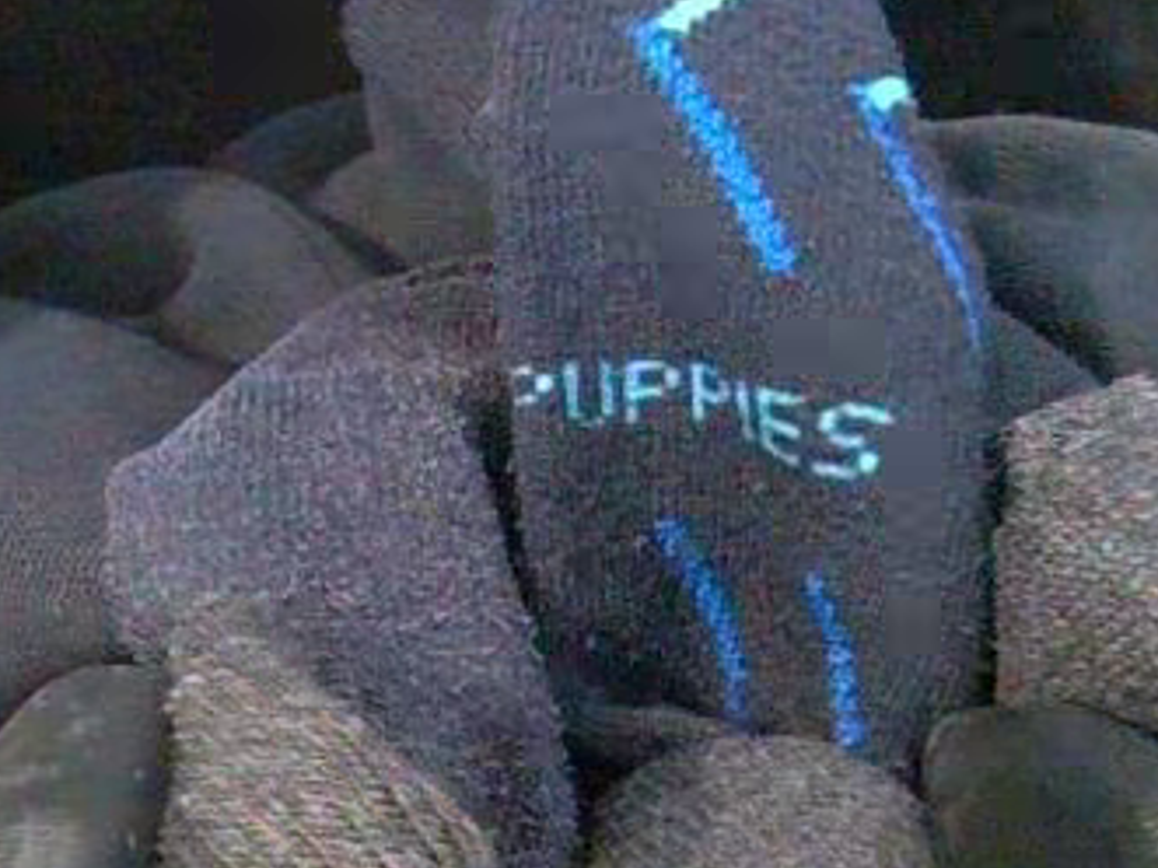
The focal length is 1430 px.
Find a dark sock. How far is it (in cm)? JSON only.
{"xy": [718, 285], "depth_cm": 9.8}
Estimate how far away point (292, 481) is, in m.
0.10
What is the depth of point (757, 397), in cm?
10.1
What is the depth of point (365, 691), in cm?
9.2
